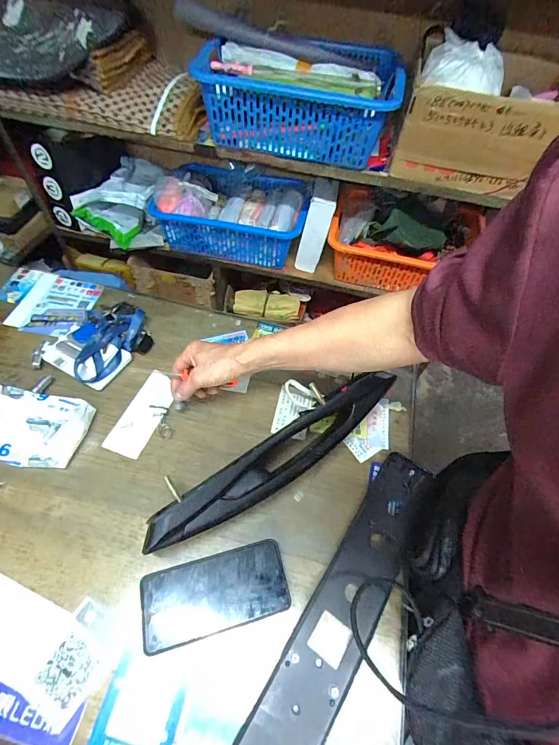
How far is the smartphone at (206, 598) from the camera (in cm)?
40.6
